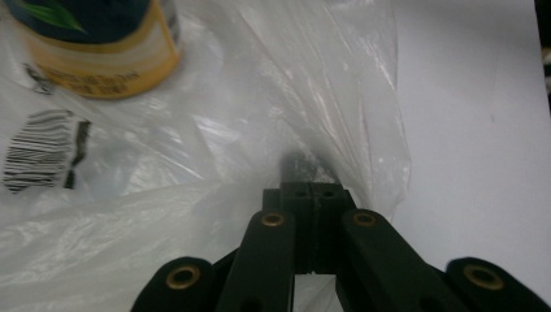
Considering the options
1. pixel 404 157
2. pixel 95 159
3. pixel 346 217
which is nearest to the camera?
pixel 346 217

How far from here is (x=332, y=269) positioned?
78 millimetres

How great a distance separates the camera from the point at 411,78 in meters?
0.18

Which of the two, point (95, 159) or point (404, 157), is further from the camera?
point (404, 157)

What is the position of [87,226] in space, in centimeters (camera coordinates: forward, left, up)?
(9.5, 6.4, -2.4)

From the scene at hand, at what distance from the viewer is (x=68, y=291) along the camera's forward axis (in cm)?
9.0

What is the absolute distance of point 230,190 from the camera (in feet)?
0.37

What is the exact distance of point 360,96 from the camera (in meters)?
0.17

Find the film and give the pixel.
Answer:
(338, 130)

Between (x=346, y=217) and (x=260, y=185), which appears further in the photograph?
(x=260, y=185)

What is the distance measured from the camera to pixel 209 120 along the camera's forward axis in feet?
0.42

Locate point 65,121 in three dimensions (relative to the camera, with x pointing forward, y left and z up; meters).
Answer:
(0.104, 0.078, 0.013)

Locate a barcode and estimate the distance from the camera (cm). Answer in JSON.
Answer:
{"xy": [40, 152], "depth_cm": 9.6}

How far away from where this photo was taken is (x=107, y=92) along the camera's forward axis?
11.9 cm

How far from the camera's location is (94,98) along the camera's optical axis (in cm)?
11.1

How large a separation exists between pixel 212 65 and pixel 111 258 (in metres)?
0.10

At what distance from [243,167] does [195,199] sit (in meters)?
0.02

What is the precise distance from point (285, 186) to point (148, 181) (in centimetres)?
5.7

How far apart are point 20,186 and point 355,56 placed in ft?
0.57
